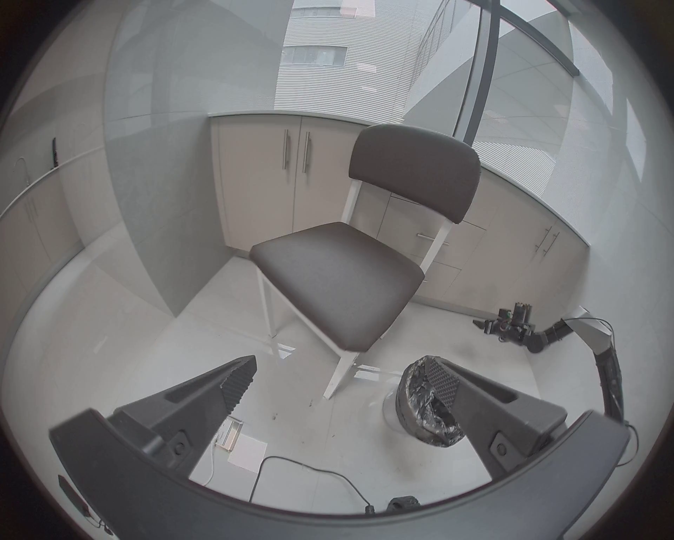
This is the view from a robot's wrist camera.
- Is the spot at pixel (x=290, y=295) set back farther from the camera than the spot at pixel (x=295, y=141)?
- no
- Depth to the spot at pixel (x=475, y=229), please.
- The estimated depth of the spot at pixel (x=475, y=229) from the camera is 64.3 centimetres.
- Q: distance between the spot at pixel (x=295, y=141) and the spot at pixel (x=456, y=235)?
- distance from the spot at pixel (x=295, y=141) to the spot at pixel (x=456, y=235) is roughly 73.9 centimetres
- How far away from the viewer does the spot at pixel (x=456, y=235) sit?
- The distance between the lens and the spot at pixel (x=456, y=235) is 68.0 centimetres.
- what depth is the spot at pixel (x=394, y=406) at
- Along the camera's viewing axis, the spot at pixel (x=394, y=406) is 51.7 centimetres out.
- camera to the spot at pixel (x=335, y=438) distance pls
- The spot at pixel (x=335, y=438) appears at a camera distance of 46.9 centimetres.
